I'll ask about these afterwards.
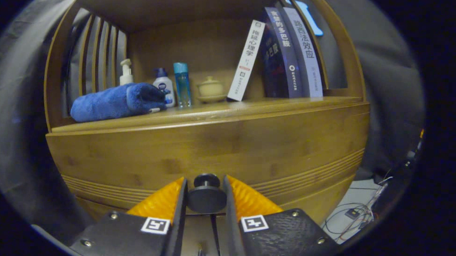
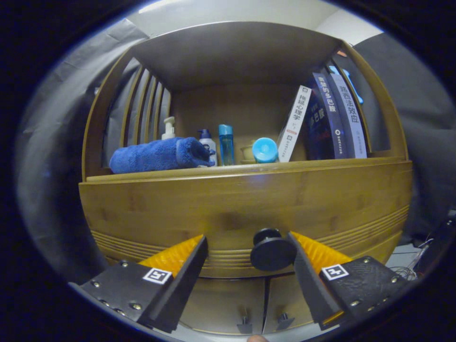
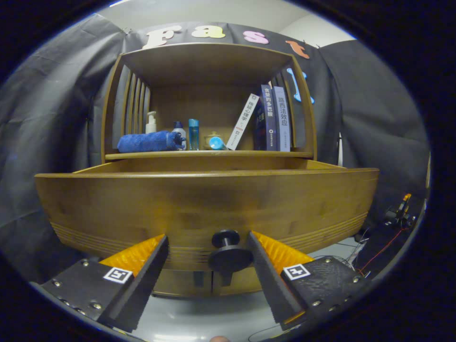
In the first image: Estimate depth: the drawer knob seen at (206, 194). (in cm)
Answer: 11.9 cm.
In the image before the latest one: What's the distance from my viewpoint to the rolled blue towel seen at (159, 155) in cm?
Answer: The camera is 22.2 cm from the rolled blue towel seen at (159, 155).
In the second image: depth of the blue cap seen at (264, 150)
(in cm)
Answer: 19.2 cm or so.
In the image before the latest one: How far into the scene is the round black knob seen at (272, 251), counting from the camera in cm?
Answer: I'd estimate 10.8 cm.
